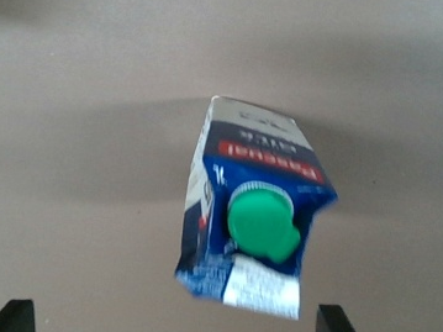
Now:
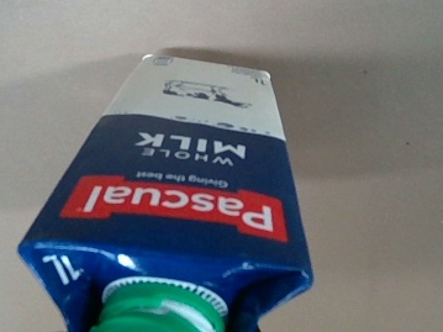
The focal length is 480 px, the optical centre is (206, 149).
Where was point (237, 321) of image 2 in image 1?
moved
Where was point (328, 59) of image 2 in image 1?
[325, 111]
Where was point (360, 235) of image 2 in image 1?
[330, 251]
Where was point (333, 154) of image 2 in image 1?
hidden
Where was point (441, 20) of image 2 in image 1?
[405, 96]
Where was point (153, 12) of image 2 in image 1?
[207, 57]
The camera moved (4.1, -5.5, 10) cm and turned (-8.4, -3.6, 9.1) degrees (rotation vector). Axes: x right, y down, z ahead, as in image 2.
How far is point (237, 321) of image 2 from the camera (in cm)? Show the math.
In image 1: it moved, so can't triangulate
Estimated depth ≈ 11.4 cm
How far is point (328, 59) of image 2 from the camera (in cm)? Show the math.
In image 1: (325, 111)
Lens distortion: small
Corrected for the turn = (325, 111) rotated by (8.4, 3.6, -9.1) degrees = (347, 16)
Shift in y = 16 − 59 = -43 px
Pixels from centre = 16 − 149 = -133 px
Depth = (focal length × move down − pixels from centre × move ahead) ÷ shift = (480 × (-5.5) − (-133) × 10) ÷ (-43) = (-2640 − (-1330)) ÷ (-43) = -1310 ÷ (-43) = 30.5 cm
